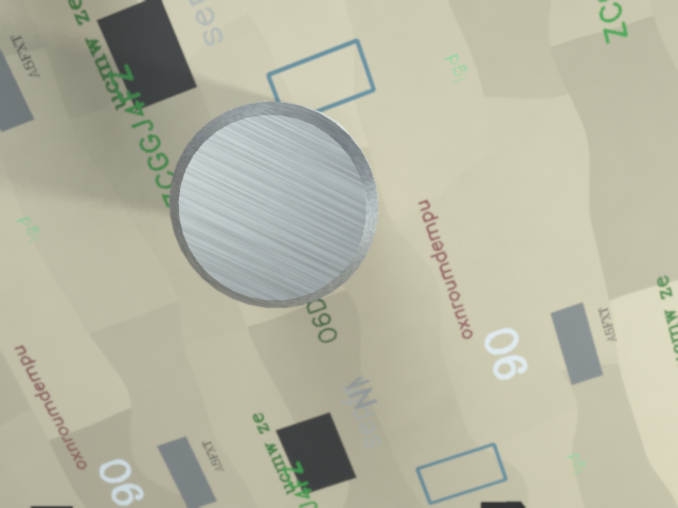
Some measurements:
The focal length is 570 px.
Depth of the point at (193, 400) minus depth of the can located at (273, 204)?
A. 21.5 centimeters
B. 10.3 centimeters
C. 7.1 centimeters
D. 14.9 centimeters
D. 14.9 centimeters
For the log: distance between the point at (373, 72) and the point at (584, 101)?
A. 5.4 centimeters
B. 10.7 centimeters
B. 10.7 centimeters
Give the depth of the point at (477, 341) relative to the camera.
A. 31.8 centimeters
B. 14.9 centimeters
A. 31.8 centimeters
